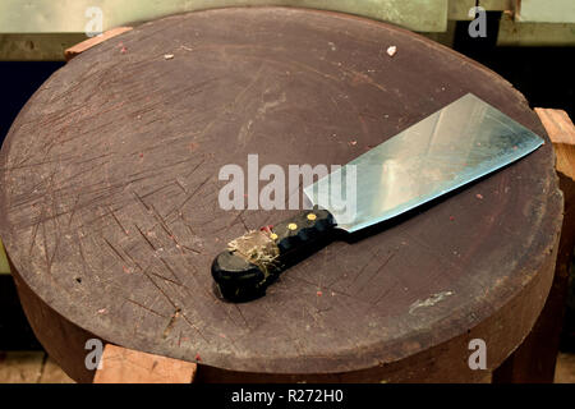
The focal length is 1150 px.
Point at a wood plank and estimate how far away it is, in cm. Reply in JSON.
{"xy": [142, 368], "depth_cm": 101.1}
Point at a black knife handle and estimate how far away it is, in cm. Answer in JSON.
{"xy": [270, 253], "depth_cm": 105.3}
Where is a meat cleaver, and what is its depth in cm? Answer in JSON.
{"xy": [378, 191], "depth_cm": 112.1}
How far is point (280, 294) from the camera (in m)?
1.05
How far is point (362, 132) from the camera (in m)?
1.22
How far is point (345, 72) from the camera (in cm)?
129.6
